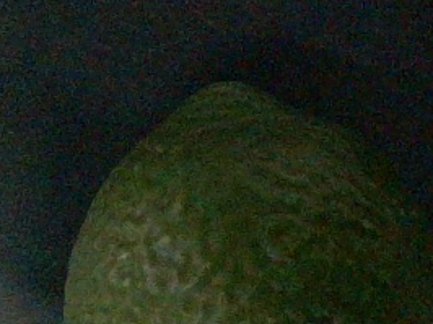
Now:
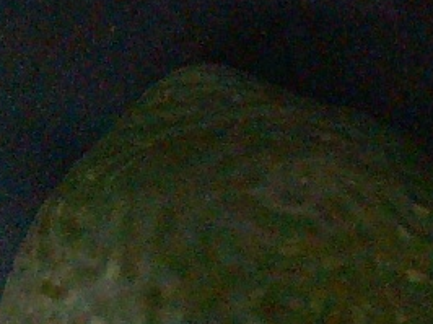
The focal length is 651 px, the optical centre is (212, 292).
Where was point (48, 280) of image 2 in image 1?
[130, 213]
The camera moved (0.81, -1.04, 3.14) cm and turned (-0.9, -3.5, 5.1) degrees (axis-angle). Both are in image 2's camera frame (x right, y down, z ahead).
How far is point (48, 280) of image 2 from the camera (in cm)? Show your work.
Match in image 1: (130, 213)
Lens distortion: small
Without the rotation = (130, 213) rotated by (0.9, 3.5, -5.1) degrees = (163, 209)
Disparity in x = 163 - 48 = 115 px
Pixels from centre = 163 - 212 = -49 px
Depth = (focal length × move right - pixels from centre × move ahead) / disparity = (651 × 0.81 - (-49) × 3.14) / 115 = (527.31 - (-153.86)) / 115 = 681.17 / 115 = 5.9 cm
